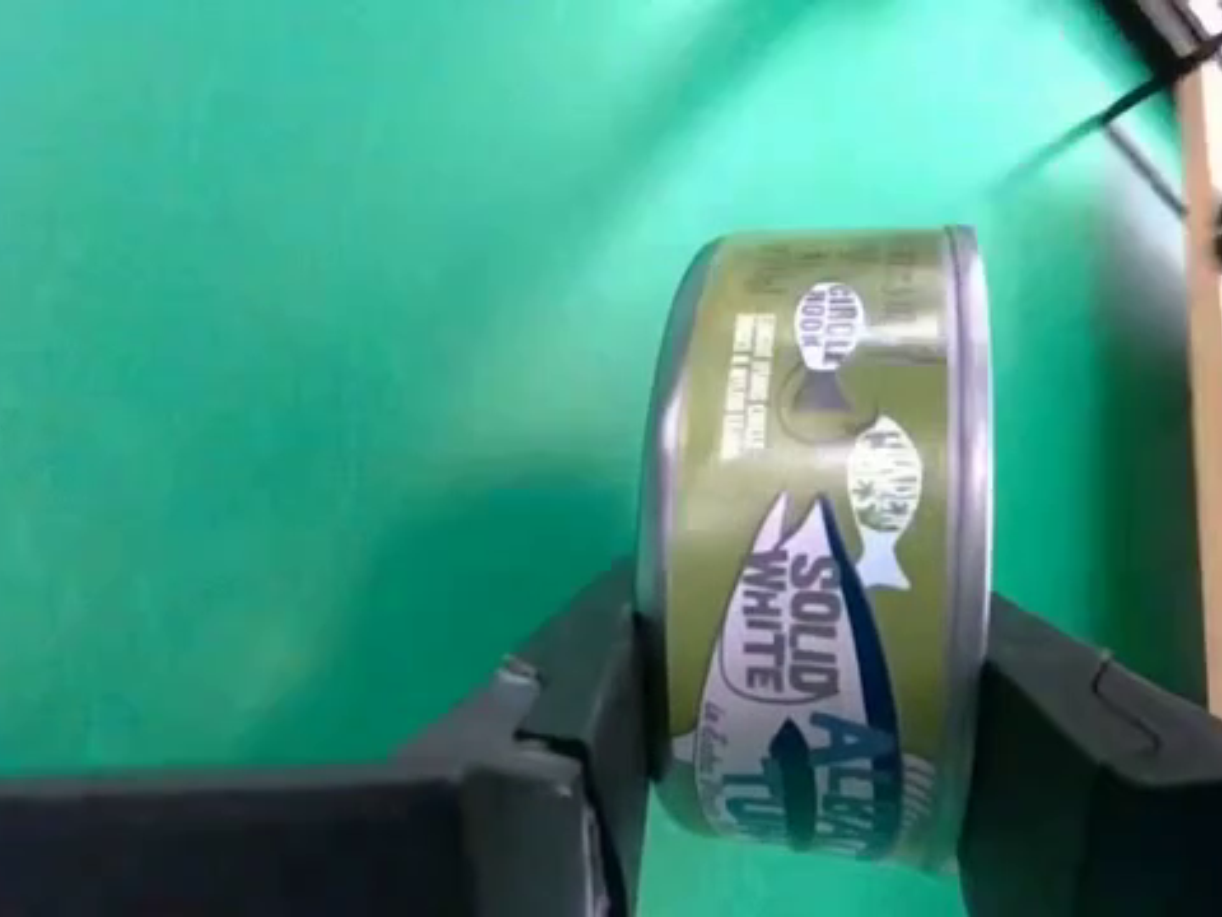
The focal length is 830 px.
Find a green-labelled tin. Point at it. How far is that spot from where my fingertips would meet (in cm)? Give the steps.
Where the fingertips would meet: at (773, 601), depth ≈ 10.9 cm
Green-labelled tin: at (813, 559), depth ≈ 7.9 cm
Forward = object depth - fingertip depth = 7.9 - 10.9 = -3.0 cm
Right of the fingertips ≈ 0.1 cm
Down from the fingertips ≈ -0.9 cm
Distance = √(forward² + right² + down²) = √((-3.0)² + 0.1² + (-0.9)²) = 3.1 cm
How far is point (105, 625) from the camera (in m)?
0.11
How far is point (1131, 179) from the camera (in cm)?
38.1
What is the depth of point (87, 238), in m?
0.12
